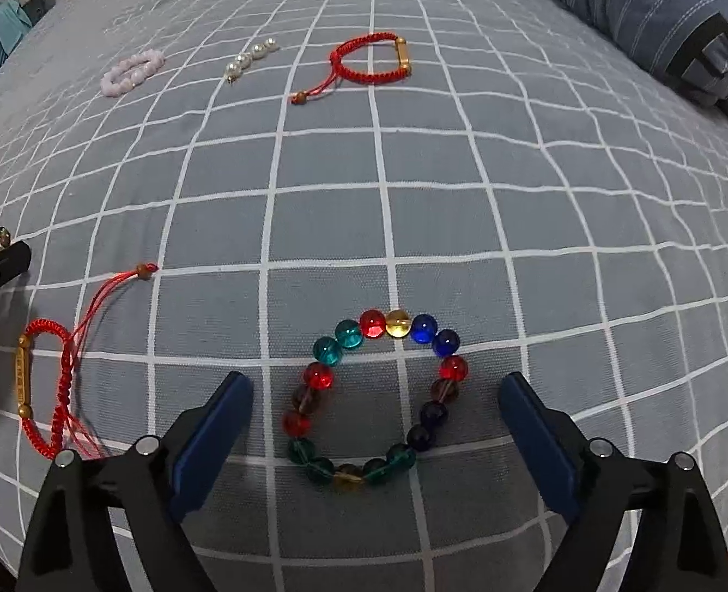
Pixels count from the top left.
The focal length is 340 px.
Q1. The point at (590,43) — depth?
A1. approximately 25.1 cm

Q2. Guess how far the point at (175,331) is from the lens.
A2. approximately 11.8 cm

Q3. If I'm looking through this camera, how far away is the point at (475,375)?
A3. approximately 11.4 cm

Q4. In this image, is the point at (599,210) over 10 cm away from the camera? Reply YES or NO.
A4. YES

